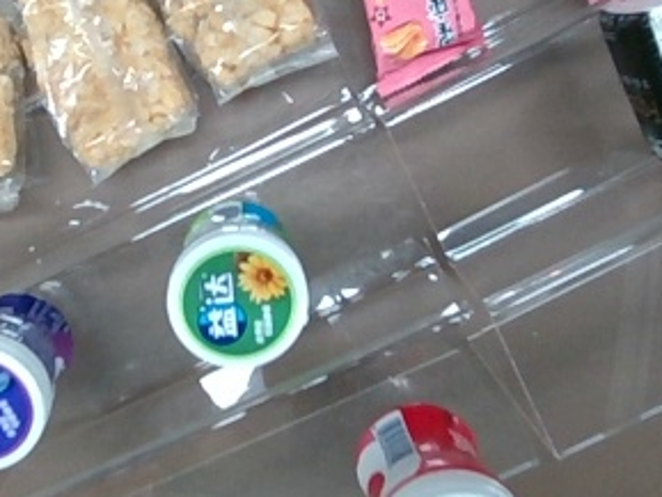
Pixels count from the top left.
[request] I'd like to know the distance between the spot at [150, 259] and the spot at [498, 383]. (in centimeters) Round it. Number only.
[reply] 22
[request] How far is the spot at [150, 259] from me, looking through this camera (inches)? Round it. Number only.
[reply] 20
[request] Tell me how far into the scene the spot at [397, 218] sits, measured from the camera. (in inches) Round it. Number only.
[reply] 20
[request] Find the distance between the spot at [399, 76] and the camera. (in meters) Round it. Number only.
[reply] 0.44
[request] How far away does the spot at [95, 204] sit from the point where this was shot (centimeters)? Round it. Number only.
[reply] 49
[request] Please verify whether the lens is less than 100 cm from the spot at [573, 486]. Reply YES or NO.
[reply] YES
